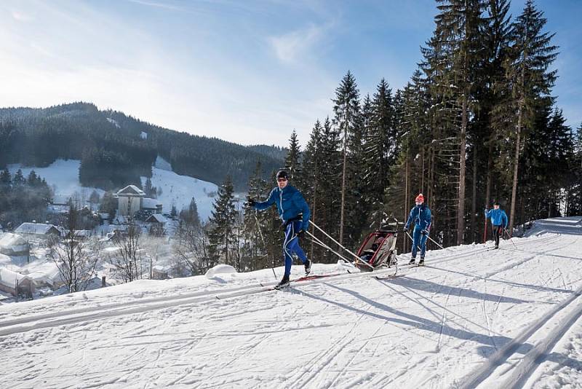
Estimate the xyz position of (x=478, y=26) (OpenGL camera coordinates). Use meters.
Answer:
(11.07, 9.91, -18.36)

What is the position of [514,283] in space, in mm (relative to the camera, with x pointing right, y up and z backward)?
(5130, -2044, -7125)

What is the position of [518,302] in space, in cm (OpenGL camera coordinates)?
(408, -194, -557)

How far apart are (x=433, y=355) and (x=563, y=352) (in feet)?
5.22

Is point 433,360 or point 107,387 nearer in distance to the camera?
point 107,387

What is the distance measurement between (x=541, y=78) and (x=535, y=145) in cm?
803

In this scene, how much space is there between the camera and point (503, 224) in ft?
48.5

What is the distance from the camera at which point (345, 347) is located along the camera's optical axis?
3.63m

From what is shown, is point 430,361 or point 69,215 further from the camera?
point 69,215

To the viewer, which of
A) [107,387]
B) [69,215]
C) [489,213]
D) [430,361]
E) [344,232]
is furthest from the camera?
[344,232]

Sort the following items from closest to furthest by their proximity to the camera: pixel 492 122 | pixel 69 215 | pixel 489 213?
1. pixel 489 213
2. pixel 492 122
3. pixel 69 215

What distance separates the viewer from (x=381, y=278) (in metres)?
7.32

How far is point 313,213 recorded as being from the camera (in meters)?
29.2

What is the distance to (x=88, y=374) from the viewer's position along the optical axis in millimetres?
2904

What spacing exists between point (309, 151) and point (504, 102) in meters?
16.9

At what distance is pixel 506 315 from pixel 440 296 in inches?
45.7

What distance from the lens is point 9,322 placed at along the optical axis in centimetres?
394

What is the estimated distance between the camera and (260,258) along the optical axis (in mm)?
33219

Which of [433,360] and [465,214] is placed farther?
[465,214]

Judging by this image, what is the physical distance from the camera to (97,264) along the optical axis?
146ft

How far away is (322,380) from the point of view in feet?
9.59

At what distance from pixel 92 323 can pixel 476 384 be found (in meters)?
4.49

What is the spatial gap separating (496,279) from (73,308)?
871 cm
